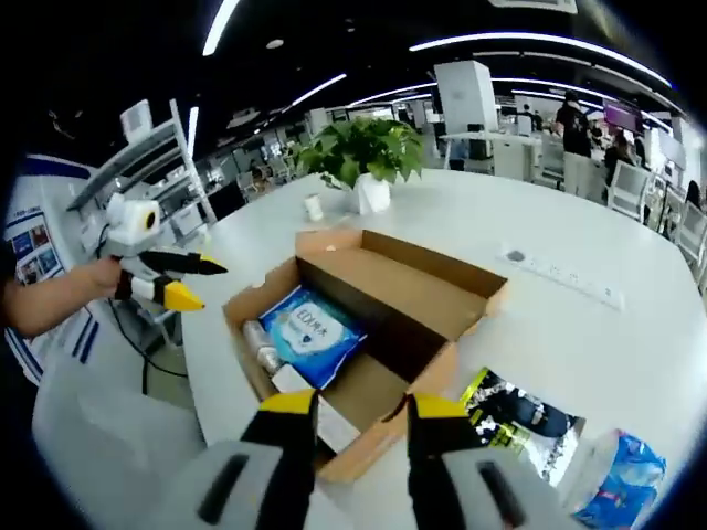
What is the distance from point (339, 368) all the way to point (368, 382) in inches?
1.77

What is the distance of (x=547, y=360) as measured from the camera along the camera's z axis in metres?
0.214

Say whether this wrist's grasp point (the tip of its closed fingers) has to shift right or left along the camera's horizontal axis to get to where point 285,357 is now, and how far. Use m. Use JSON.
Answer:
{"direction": "left", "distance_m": 0.116}

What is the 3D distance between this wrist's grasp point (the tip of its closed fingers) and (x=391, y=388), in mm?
140

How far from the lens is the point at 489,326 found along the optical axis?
284 millimetres

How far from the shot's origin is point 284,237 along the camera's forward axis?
702mm

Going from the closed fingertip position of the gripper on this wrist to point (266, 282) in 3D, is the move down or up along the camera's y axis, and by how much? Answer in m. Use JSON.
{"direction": "up", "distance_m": 0.059}

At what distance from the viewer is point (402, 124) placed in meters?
0.527

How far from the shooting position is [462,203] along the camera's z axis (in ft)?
2.027

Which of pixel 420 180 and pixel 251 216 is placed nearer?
pixel 420 180

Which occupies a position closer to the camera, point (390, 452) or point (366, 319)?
point (390, 452)

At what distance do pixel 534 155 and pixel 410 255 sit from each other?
335.6 cm

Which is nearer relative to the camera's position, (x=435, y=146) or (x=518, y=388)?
(x=518, y=388)

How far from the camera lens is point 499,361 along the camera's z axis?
239 mm

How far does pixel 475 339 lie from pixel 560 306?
0.164 meters

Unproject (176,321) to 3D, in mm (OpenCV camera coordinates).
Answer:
(-1130, 226, 1057)

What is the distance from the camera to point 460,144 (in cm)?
353.0

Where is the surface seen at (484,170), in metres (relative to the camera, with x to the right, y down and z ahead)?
(2.270, -2.138, 3.560)

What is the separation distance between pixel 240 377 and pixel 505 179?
1.065 meters

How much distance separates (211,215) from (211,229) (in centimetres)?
67.4

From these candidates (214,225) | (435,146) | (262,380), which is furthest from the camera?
(435,146)

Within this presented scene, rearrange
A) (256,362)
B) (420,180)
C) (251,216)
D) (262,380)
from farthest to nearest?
(251,216) > (420,180) > (256,362) > (262,380)

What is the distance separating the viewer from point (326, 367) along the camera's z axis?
0.265 meters

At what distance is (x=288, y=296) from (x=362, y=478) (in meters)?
0.305

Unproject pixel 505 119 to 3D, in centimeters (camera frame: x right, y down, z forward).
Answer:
(324.2, -376.4, 356.0)

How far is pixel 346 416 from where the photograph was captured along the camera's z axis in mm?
231

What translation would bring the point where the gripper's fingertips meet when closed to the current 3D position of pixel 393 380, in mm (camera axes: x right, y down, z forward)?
(25, 59, 130)
